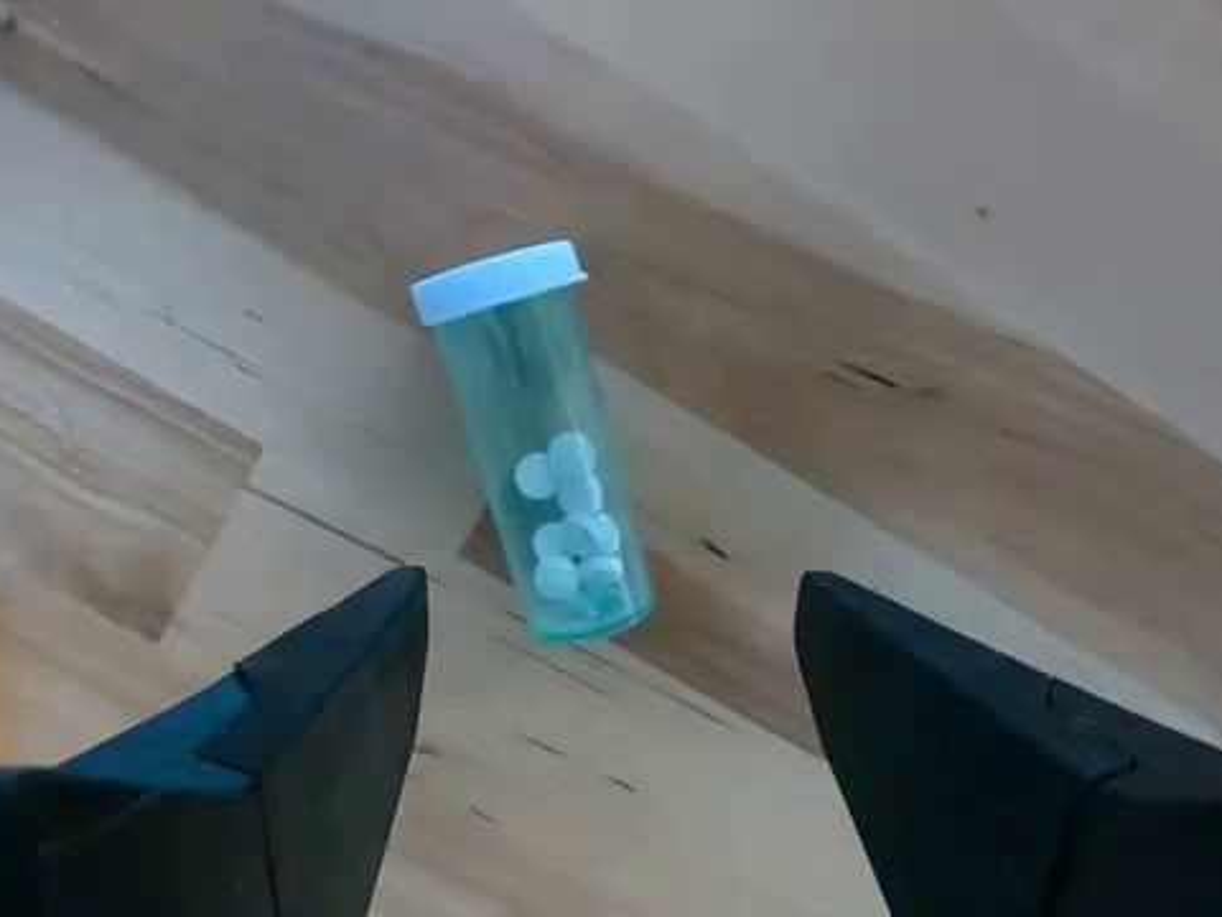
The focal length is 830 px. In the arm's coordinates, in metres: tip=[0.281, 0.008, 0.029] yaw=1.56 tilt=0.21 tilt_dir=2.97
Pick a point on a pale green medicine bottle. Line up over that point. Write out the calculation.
Pale green medicine bottle: at (546, 457)
Spot straight below the gripper: (605, 546)
Offset right in the image: about -0.010 m
Offset up in the image: about 0.016 m
Image right, in the arm's axes = (cos(yaw), sin(yaw)) = (cos(1.56), sin(1.56)) = (0.011, 1.000)
Image up, in the arm's axes = (-sin(yaw), cos(yaw)) = (-1.000, 0.011)
Move = offset right * image right + offset up * image up = -0.010 * (0.011, 1.000) + 0.016 * (-1.000, 0.011) = (-0.016, -0.010) m
Target = tip + move = (0.281, 0.008) + (-0.016, -0.010) = (0.265, -0.002) m
Length of the move = sqrt((-0.016)^2 + (-0.010)^2) = 0.019 m
Lined up already (within 0.02 m)? 0.019 < 0.02, so yes
